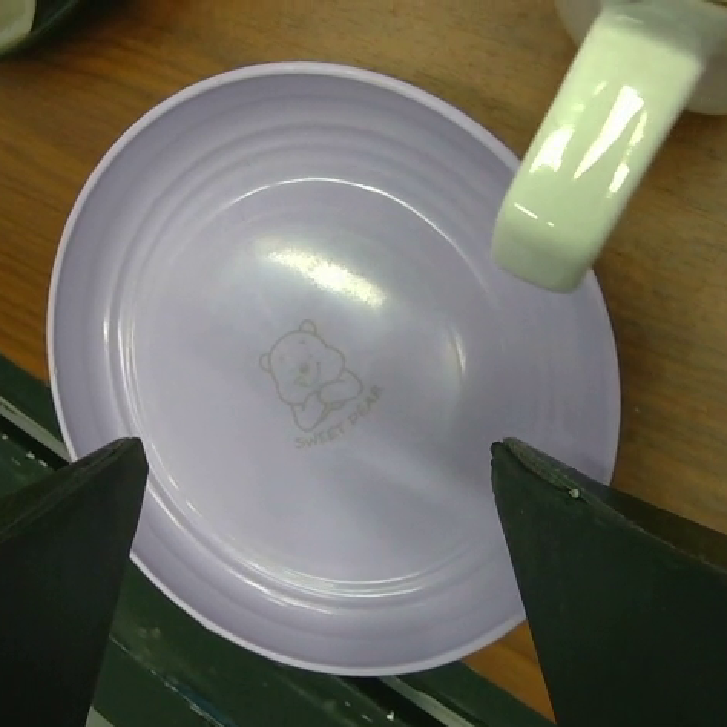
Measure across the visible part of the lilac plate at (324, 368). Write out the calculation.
Physical span ≈ 19.1 cm
Edges: (158, 105), (503, 631)
Span in the image = √((503 - 158)² + (631 - 105)²) = 629 px
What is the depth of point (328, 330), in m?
0.21
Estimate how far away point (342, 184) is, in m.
0.19
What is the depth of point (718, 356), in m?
0.16
